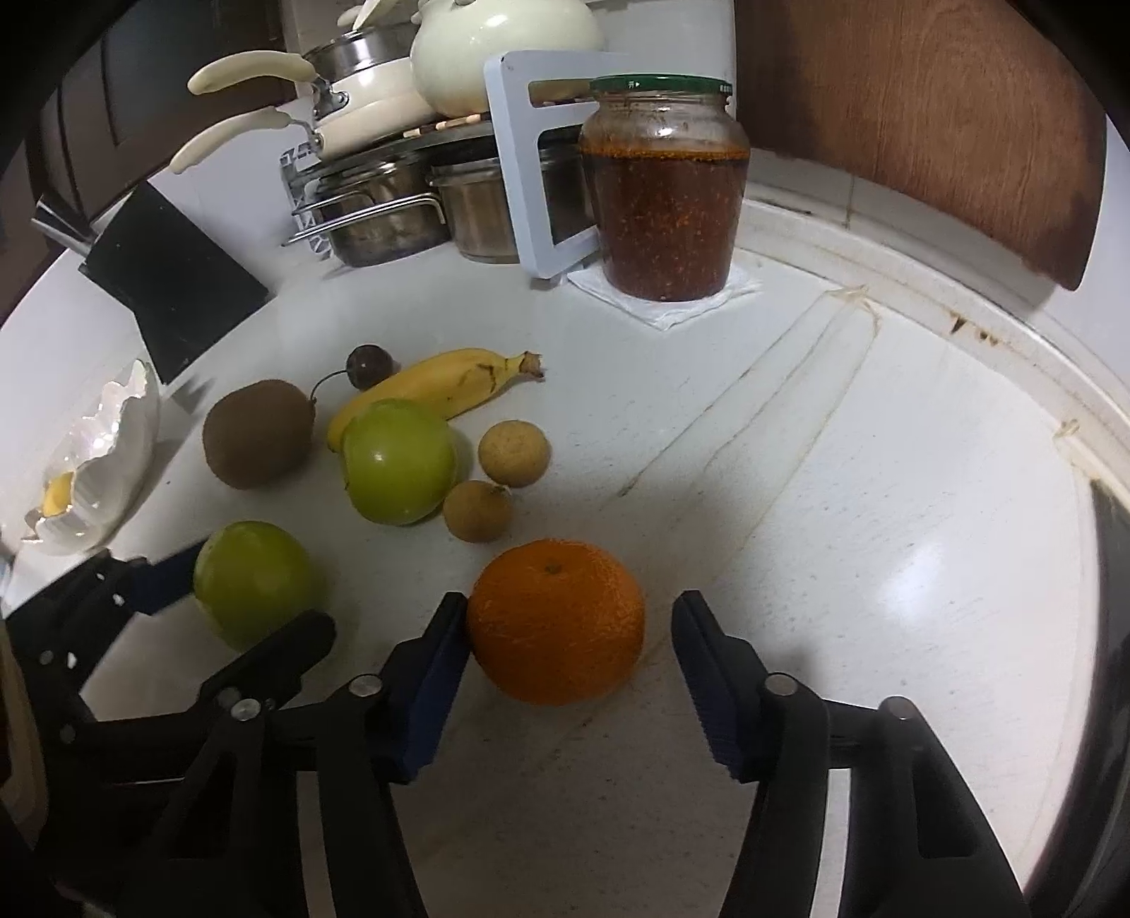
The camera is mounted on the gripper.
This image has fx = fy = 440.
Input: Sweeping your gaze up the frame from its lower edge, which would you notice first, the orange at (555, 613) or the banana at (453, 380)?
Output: the orange
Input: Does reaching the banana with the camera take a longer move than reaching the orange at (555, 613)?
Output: yes
